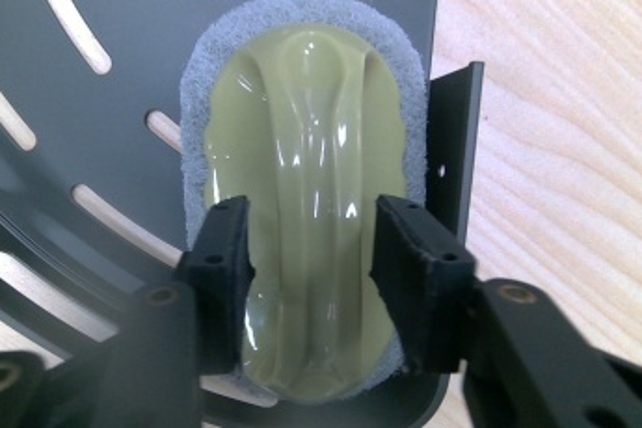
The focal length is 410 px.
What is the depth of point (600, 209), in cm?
15.9
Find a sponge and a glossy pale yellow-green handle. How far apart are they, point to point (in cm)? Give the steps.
Sponge: at (272, 13), depth ~ 10.5 cm
Glossy pale yellow-green handle: at (306, 133), depth ~ 9.2 cm
Gap in the image plane ~ 3.4 cm
Depth gap = 10.5 - 9.2 = 1.3 cm
Total distance = sqrt(gap in the image plane**2 + depth gap**2) = sqrt(3.4**2 + 1.3**2) = 3.6 cm
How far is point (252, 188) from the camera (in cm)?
10.5
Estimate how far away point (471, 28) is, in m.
0.146
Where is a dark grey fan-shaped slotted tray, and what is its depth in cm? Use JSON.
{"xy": [15, 214], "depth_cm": 15.3}
